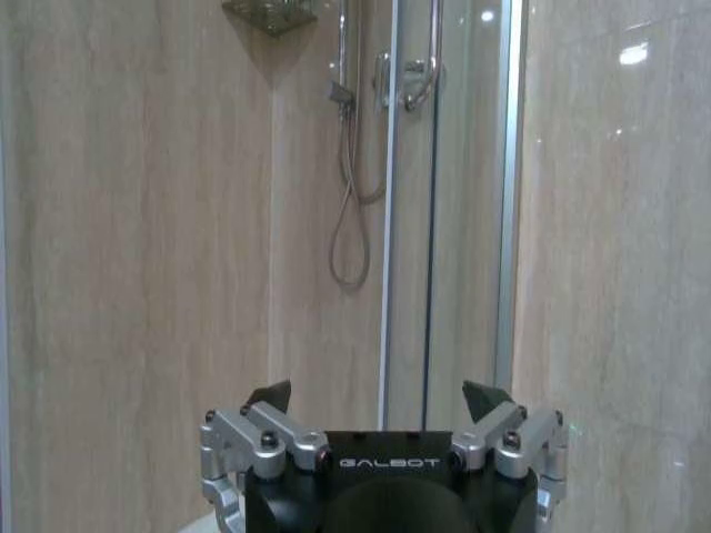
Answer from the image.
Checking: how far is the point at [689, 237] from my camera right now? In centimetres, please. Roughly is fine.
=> Close to 67 cm.
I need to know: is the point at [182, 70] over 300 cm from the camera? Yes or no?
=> no
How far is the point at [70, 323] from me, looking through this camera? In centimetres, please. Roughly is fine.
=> It's about 89 cm away.
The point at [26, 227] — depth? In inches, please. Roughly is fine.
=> The camera is 32 in from the point at [26, 227].
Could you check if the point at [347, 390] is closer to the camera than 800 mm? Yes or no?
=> no
